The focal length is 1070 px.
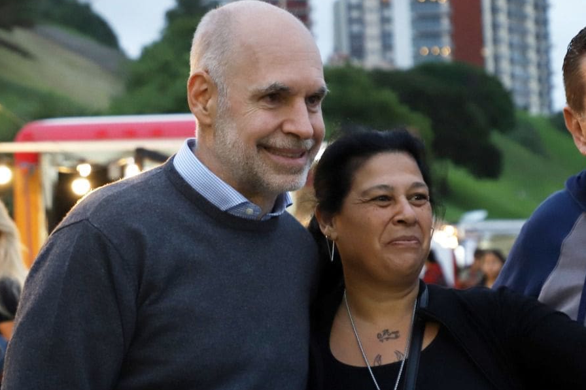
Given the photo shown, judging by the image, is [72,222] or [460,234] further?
[460,234]

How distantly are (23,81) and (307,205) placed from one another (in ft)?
197

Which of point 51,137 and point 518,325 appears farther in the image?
point 51,137

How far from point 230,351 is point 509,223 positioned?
4333 cm

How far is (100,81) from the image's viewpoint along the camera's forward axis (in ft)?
246

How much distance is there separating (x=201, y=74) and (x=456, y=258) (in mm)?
28308

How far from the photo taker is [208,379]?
2.57 meters

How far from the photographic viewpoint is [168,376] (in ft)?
8.38

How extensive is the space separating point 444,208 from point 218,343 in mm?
970

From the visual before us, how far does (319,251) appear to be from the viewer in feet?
10.4

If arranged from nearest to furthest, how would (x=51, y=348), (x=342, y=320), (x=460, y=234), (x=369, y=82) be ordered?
(x=51, y=348) < (x=342, y=320) < (x=460, y=234) < (x=369, y=82)

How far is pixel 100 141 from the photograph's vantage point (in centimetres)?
1304

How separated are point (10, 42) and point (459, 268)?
41.2 metres

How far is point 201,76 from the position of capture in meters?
2.96

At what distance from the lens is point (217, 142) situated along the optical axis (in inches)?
113

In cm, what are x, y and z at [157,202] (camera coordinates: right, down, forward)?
(-34, 2, 270)

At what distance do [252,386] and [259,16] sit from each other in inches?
38.2

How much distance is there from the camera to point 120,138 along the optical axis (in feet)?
42.5

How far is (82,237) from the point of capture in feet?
8.36

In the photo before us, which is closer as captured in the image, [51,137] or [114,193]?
[114,193]

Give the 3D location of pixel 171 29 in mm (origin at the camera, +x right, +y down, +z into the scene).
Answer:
(-6507, -8925, 57935)

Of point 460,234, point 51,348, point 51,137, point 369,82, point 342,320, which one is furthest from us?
point 369,82

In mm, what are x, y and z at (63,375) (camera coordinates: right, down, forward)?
(-523, 413, 2468)
